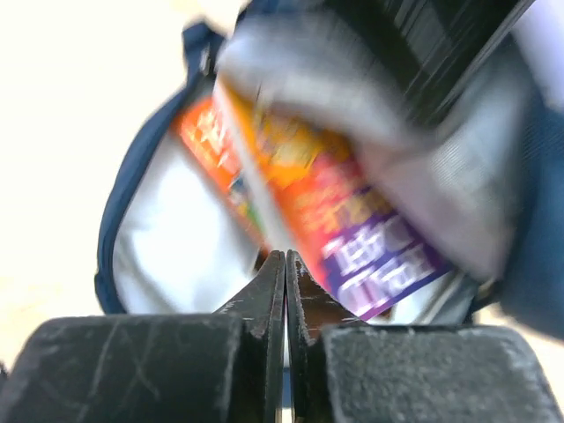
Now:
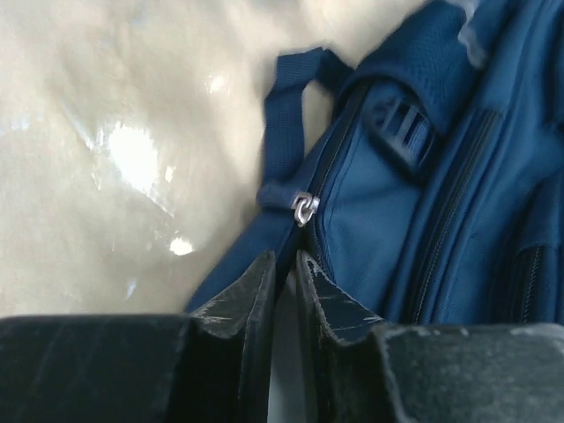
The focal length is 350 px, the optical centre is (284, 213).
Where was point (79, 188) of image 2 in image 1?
[81, 118]
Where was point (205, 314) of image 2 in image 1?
on the gripper
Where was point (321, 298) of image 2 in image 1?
on the gripper
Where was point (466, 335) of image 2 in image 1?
on the gripper
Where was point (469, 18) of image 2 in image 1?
out of view
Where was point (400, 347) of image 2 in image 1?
on the gripper
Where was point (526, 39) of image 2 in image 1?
out of view
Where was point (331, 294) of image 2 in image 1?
on the gripper
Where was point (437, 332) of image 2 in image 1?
on the gripper
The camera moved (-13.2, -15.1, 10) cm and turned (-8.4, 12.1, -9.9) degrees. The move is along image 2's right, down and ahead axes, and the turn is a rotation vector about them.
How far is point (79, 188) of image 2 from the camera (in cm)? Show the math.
In image 1: (81, 118)
Lens distortion: small
With the camera's turn undone = (81, 118) rotated by (8.4, -12.1, 9.9) degrees = (-22, -12)
Parallax in y = -12 - 188 = -200 px
Pixels from centre = -12 - 213 = -225 px
Depth = (focal length × move down - pixels from centre × move ahead) / parallax = (350 × (-15.1) - (-225) × 10) / (-200) = (-5285 - (-2250)) / (-200) = -3035 / (-200) = 15.2 cm
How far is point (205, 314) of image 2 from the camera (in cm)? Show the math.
In image 1: it moves with the camera, so can't triangulate
Depth ≈ 8.1 cm
